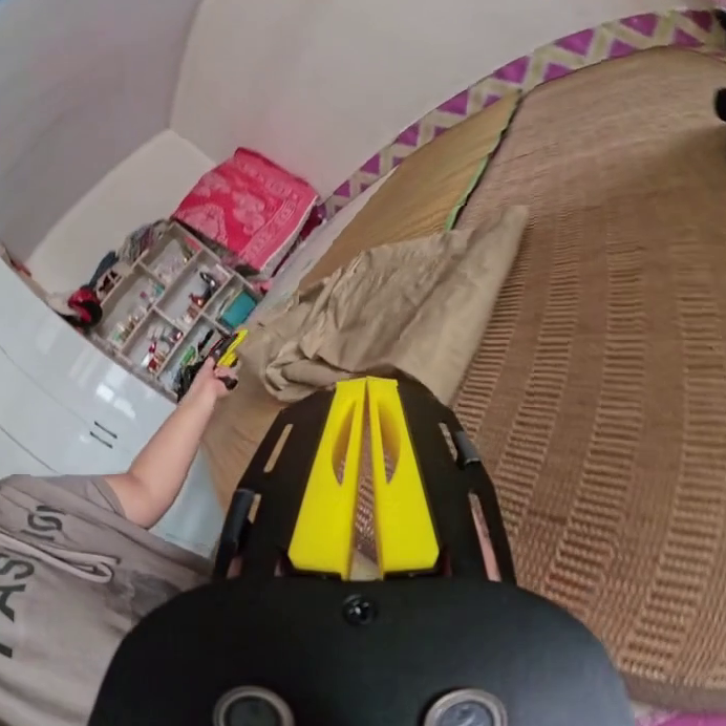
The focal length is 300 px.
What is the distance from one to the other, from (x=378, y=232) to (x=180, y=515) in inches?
101.85

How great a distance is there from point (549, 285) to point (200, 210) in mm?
3123

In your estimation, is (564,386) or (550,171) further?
(550,171)

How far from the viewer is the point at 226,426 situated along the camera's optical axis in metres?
1.004

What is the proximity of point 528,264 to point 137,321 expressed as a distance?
10.659 feet

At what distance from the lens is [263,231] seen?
2.663 meters

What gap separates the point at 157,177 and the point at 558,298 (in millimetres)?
4036

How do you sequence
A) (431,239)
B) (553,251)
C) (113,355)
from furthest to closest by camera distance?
(113,355)
(431,239)
(553,251)

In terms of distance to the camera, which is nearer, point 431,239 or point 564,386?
point 564,386

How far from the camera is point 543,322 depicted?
1.087 ft

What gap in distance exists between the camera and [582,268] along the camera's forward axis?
31.6 cm

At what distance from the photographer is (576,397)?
25.1 centimetres

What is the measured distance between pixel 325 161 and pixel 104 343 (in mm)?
2625

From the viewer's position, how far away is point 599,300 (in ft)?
0.911

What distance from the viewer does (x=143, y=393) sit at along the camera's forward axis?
6.553ft

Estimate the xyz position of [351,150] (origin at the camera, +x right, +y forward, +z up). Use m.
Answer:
(-0.103, 2.209, 1.823)

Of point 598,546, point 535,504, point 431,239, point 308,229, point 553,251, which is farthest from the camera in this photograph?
point 308,229

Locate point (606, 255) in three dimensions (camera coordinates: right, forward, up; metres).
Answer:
(0.311, 0.293, 0.145)

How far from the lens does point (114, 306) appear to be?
2369 mm

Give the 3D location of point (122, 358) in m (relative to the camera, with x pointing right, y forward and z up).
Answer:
(-2.210, 2.225, 0.083)

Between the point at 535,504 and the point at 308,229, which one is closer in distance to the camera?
the point at 535,504

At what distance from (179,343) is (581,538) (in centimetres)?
312.0

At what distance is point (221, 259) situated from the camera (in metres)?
2.780
